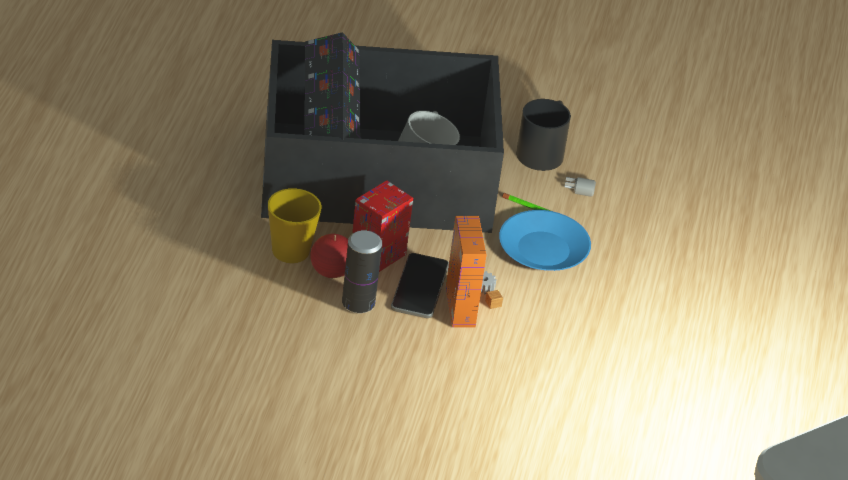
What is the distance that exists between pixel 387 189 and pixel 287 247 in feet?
0.604

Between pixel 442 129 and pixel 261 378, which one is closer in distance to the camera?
pixel 261 378

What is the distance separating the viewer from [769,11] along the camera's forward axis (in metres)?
4.738

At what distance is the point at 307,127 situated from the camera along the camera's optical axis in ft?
13.418

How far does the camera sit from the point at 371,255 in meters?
3.917

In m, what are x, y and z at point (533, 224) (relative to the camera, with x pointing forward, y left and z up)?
(4.189, -0.181, 0.026)

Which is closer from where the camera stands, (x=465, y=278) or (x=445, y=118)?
(x=465, y=278)

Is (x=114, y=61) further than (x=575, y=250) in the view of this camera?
Yes

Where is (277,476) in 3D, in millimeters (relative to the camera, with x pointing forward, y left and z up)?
(3715, 214, -346)

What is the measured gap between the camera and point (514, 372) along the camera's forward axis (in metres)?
3.931

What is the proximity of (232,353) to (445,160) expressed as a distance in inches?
18.87

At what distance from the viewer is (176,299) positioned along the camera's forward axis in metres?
3.981

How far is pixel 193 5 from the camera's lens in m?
4.575

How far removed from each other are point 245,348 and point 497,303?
41.5 cm

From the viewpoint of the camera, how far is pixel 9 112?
4.292 metres

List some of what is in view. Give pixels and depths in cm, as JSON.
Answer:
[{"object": "plug", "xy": [581, 186], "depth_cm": 425.8}, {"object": "plate", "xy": [545, 240], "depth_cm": 417.0}]

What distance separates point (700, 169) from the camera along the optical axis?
435.9 centimetres

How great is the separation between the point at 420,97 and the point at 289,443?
78.9cm
